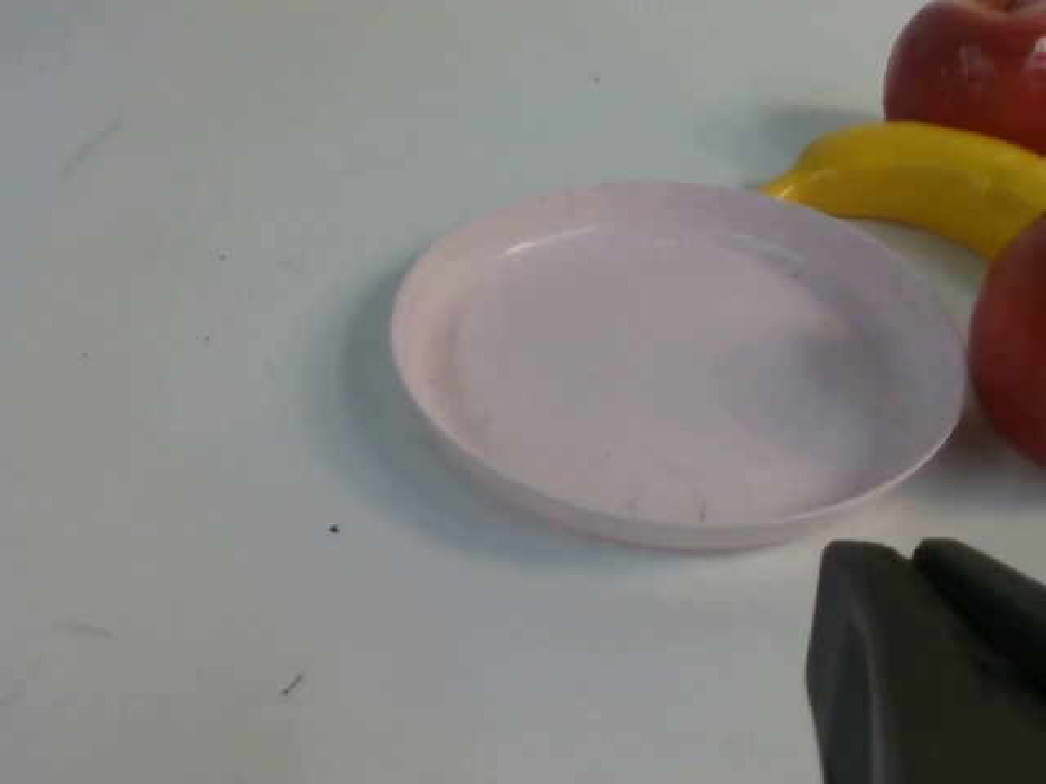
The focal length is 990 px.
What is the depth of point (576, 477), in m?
0.294
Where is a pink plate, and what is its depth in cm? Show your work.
Pixel: (679, 361)
Edge pixels: (389, 335), (964, 395)
Size in pixels = √((964 − 389)² + (395 − 335)²) = 578 px
True size ≈ 18.0 cm
Distance from the camera = focal length × true size / size in pixels = 990 × 18.0 / 578 = 30.8 cm
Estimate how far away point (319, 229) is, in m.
0.395
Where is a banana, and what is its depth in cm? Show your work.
Pixel: (924, 172)
Edge pixels: (896, 223), (923, 125)
Size in pixels = √((923 − 896)² + (223 − 125)²) = 102 px
True size ≈ 3.8 cm
Distance from the camera = focal length × true size / size in pixels = 990 × 3.8 / 102 = 36.9 cm
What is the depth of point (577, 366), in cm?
33.2
